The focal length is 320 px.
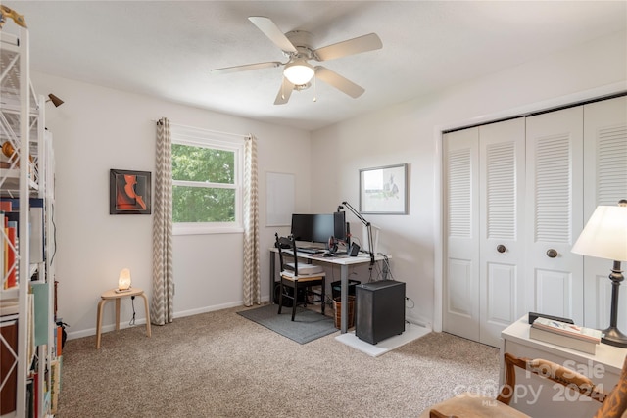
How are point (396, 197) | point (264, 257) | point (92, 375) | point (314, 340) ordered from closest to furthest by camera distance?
point (92, 375), point (314, 340), point (396, 197), point (264, 257)

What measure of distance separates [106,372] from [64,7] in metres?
2.50

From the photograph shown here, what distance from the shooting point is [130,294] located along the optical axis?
9.87 feet

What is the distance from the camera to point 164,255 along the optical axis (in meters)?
3.45

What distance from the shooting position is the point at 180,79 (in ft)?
9.73

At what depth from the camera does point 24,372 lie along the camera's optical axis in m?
1.17

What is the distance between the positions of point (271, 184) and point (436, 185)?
2.19 metres

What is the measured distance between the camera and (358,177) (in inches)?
162

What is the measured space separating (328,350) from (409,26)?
2.60 meters

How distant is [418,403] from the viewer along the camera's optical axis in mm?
2041

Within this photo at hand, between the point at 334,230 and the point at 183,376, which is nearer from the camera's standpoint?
the point at 183,376

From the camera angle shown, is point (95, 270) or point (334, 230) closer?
point (95, 270)

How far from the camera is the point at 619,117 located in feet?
7.34

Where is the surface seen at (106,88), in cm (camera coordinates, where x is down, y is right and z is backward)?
(-120, -206, -319)

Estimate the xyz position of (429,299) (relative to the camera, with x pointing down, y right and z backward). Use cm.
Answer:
(94, 121, -335)

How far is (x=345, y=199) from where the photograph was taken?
4312 millimetres

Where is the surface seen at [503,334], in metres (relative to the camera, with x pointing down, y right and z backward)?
(0.64, 0.97, -1.65)

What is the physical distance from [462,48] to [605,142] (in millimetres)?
1220

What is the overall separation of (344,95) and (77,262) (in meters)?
3.10

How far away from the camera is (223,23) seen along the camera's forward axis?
209cm

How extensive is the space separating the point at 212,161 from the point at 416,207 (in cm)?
254

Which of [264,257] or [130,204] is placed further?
[264,257]

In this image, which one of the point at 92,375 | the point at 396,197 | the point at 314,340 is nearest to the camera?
the point at 92,375
